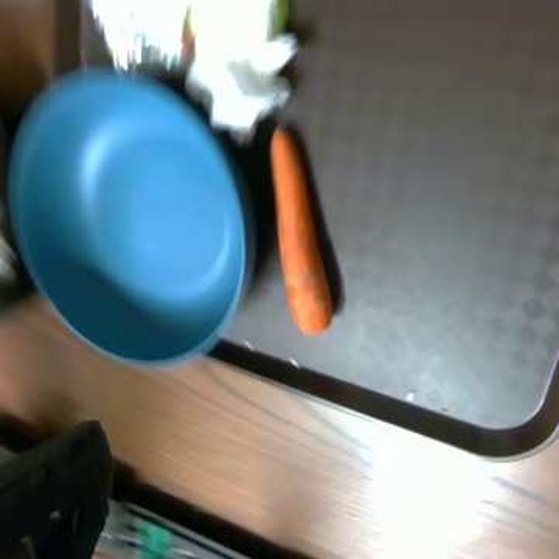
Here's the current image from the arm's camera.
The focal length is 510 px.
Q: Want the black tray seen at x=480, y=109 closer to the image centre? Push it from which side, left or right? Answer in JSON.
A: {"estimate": "right"}
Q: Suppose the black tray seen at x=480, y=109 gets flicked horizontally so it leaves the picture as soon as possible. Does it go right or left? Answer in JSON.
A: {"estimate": "right"}
